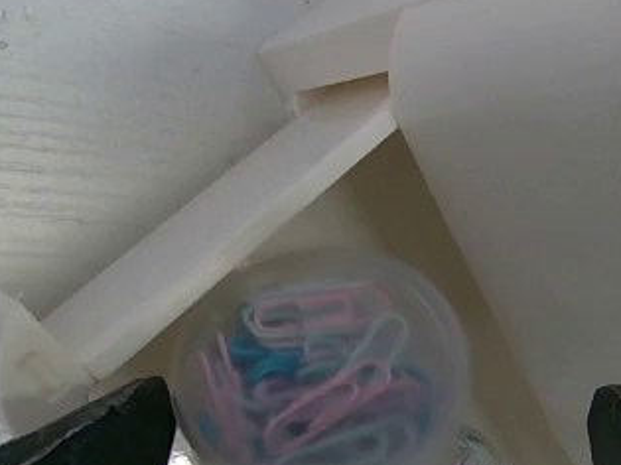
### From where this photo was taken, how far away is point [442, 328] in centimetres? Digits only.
15.9

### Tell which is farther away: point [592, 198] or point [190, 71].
point [190, 71]

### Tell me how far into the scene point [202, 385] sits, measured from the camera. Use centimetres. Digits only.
15.1

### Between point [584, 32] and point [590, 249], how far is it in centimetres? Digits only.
4.1

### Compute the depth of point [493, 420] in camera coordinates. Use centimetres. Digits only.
29.6

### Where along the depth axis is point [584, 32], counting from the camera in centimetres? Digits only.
12.8

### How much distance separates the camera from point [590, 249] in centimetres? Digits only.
14.6

